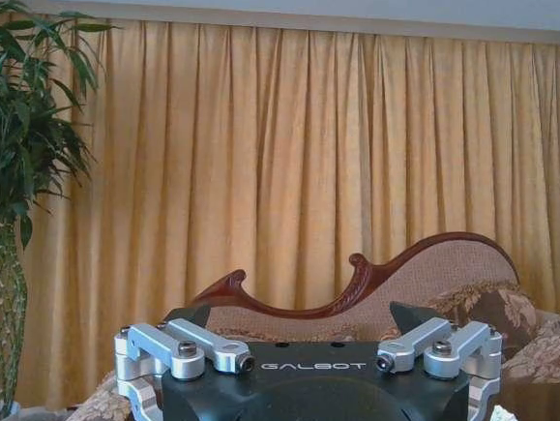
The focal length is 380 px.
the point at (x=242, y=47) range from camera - 2365 millimeters
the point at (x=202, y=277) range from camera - 2269 millimeters
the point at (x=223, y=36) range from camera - 2377 millimeters
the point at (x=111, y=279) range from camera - 2195 millimeters
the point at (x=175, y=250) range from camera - 2242 millimeters
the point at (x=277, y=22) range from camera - 2351 millimeters
